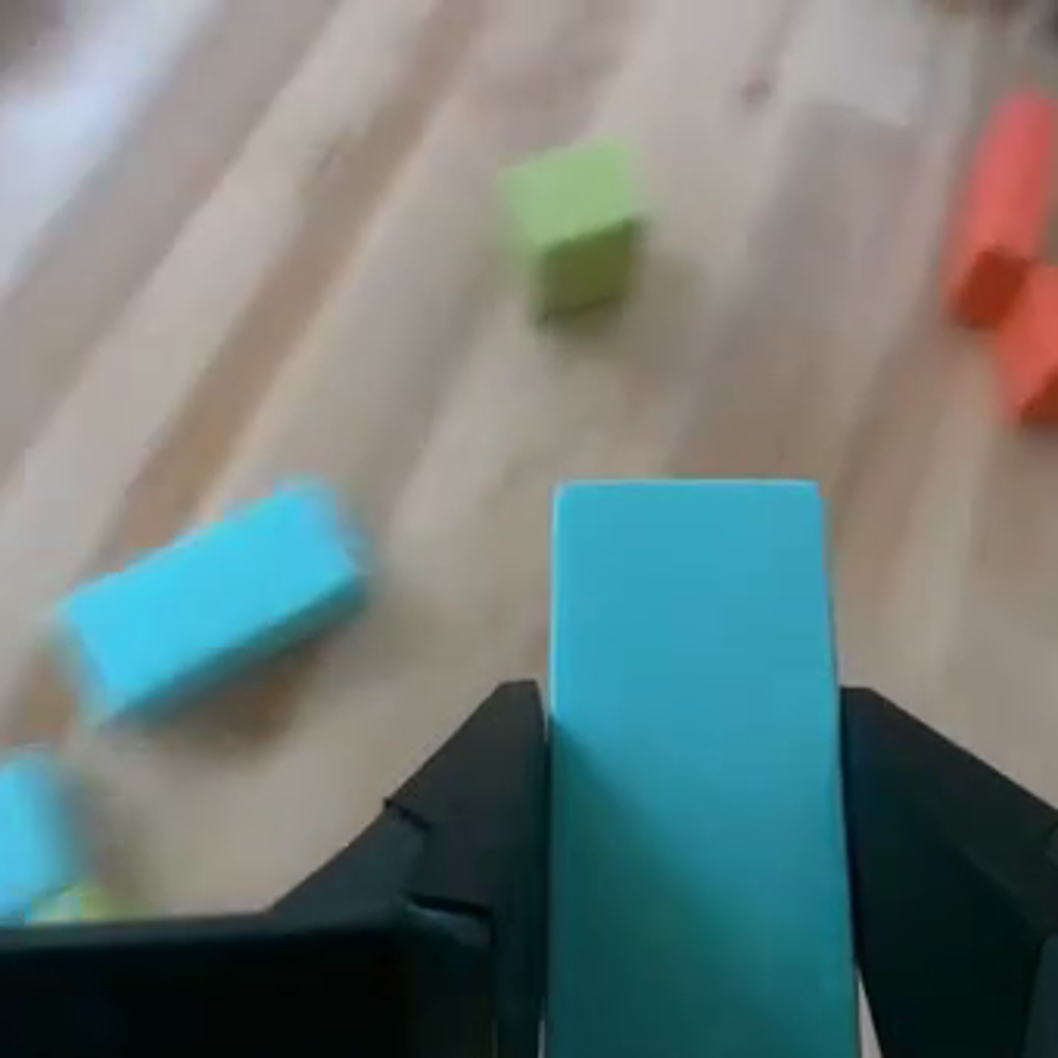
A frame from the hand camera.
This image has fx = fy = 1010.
In the actual world, the cyan block near column 689, row 776 is how far from the green cube near column 571, row 228? Answer in centimeters.
Somewhere around 18.7 centimetres.

How much jaw opening does the green cube near column 571, row 228 require? Answer in centimeters.
About 3.2 centimetres, judging by the image.

I want the one farther from the camera, the green cube near column 571, row 228 or the cyan block near column 689, row 776.
The green cube, it's more distant.

